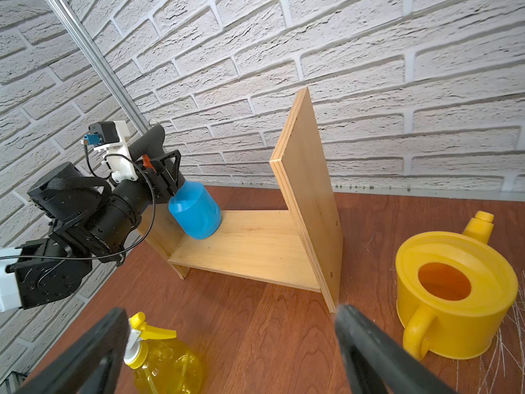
How far is it, along the gripper's heading, from the fingertips to the yellow watering can? Reply in plain English. -> The fingertips would draw level with the yellow watering can after a forward move of 4.5 inches.
Should the jaws be shifted right to match up with the yellow trigger bottle? Answer yes or no. -> No
What's the left-right separation from the fingertips to the yellow watering can? Reply in plain English. -> The lateral shift required before the jaws line up with the yellow watering can is 9.7 inches to the right.
What is the up/down distance the TCP must travel in the tool frame to align with the yellow trigger bottle? Reply in plain English. -> The up/down move of the end effector in its own frame that lines it up with the yellow trigger bottle is 11.2 inches down.
